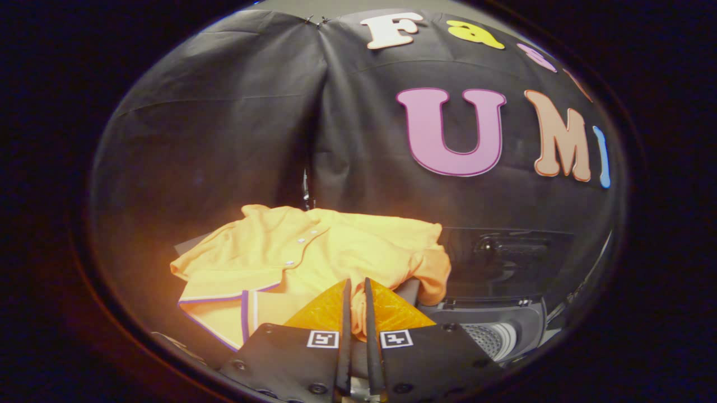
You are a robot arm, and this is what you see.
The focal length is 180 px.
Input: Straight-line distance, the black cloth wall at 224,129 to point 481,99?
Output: roughly 679 mm
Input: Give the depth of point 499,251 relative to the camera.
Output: roughly 273 mm
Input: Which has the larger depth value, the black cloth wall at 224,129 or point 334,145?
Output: point 334,145
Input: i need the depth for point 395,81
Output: roughly 417 mm
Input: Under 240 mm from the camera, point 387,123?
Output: no
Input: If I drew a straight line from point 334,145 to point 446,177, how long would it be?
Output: roughly 362 mm
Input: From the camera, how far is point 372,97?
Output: roughly 473 mm
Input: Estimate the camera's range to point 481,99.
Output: roughly 319 mm
